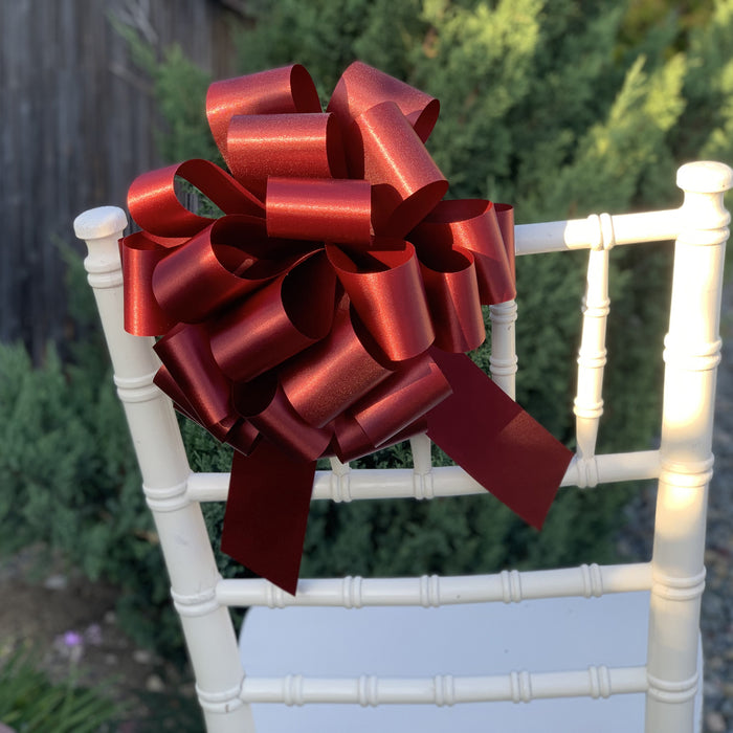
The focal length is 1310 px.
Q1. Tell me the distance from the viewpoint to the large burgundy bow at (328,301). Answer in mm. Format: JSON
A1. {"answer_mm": 771}

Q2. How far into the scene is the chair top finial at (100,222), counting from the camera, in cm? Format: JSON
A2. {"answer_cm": 80}

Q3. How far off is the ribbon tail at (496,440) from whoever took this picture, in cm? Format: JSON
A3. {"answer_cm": 83}

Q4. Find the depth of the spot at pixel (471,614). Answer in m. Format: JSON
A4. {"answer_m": 1.14}

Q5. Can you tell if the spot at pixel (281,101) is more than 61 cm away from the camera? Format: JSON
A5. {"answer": true}

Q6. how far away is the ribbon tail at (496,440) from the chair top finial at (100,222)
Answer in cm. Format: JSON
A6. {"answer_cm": 28}

